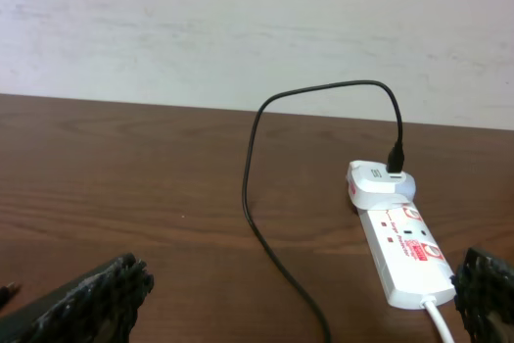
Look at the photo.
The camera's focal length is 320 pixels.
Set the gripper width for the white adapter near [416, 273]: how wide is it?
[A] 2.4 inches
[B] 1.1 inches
[A]
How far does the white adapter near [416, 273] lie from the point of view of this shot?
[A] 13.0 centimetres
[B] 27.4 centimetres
[B]
